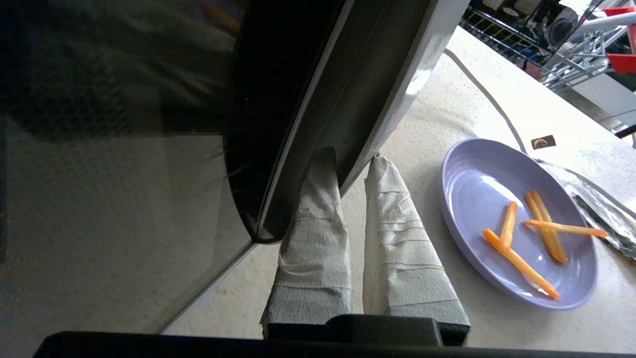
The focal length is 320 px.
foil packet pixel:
596,208
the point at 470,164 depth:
15.3 in
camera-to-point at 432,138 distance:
15.9 in
